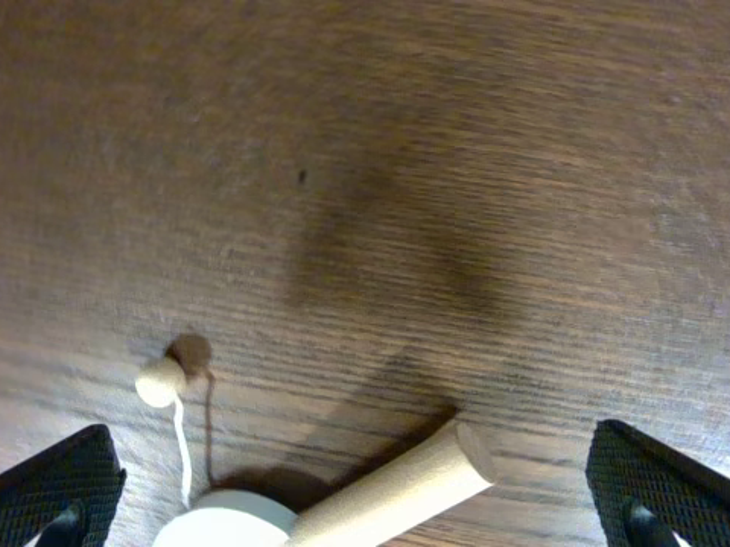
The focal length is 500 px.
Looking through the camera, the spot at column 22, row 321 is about 139 millimeters away.
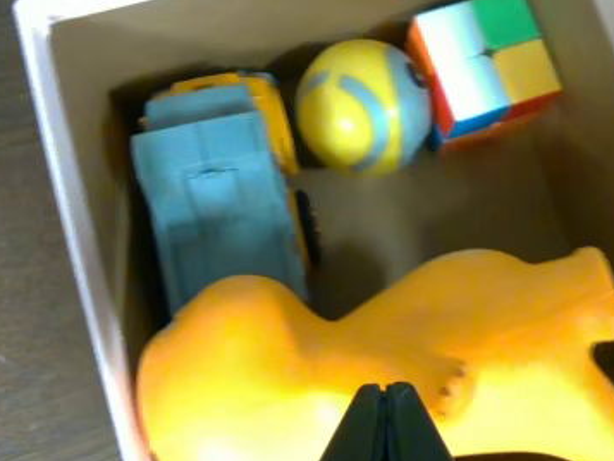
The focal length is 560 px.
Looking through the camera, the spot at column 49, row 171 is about 283 millimeters away.
